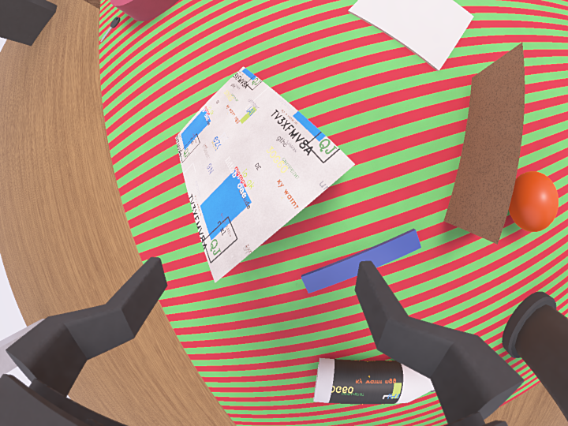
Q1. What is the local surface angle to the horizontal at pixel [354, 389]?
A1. 29°.

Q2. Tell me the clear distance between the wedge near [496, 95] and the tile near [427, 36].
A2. 1.2 inches.

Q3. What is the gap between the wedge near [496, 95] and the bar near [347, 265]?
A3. 1.2 inches.

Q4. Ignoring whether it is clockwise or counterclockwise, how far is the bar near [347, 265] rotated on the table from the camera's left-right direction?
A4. 25°.

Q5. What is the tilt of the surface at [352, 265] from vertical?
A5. 90°.

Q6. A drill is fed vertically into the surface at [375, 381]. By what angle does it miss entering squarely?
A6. 49°.

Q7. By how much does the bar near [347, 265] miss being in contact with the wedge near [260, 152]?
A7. 1.9 inches.

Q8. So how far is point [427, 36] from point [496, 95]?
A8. 3.6 inches.

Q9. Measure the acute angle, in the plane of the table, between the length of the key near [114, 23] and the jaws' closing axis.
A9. 46°.

